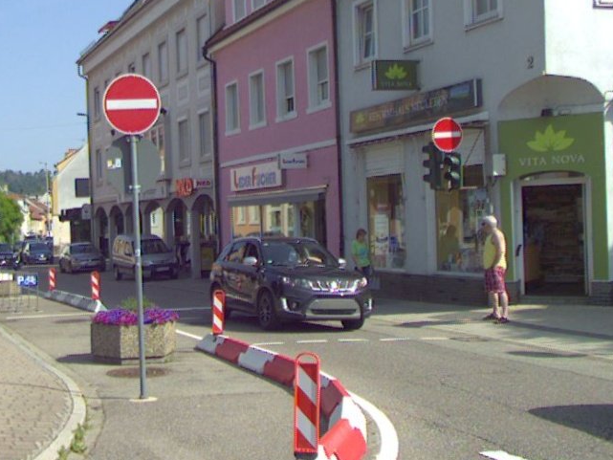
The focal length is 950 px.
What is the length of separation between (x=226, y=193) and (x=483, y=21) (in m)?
14.8

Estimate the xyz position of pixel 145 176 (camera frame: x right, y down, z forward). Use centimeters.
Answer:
(-677, -218, 3976)

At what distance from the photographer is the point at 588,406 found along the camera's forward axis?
942cm

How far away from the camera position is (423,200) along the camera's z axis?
70.2ft

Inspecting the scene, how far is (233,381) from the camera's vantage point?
10.7m

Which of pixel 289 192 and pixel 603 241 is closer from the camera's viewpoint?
pixel 603 241

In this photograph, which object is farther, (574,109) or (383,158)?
(383,158)

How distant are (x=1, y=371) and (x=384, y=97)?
1349cm

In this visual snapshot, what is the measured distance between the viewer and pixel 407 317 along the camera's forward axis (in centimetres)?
1854

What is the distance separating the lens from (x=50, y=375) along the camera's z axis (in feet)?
35.6

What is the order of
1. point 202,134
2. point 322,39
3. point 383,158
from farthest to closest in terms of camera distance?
point 202,134 → point 322,39 → point 383,158

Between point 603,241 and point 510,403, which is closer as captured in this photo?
point 510,403

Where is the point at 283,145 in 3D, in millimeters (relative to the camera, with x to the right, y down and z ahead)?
(-723, -2334, 27698)

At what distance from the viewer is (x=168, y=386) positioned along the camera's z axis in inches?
403

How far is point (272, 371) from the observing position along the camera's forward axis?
36.2 feet

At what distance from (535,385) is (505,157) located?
8709mm

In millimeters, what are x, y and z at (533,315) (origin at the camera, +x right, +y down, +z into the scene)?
(3765, 1408, 17475)

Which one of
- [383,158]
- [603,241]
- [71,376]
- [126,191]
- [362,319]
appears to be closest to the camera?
[71,376]

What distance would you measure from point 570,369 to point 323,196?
16066mm

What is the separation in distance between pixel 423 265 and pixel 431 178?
4.41 m

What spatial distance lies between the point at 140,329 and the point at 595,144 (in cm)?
986

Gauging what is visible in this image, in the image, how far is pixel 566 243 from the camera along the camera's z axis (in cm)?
2268

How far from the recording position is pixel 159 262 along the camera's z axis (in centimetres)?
3511
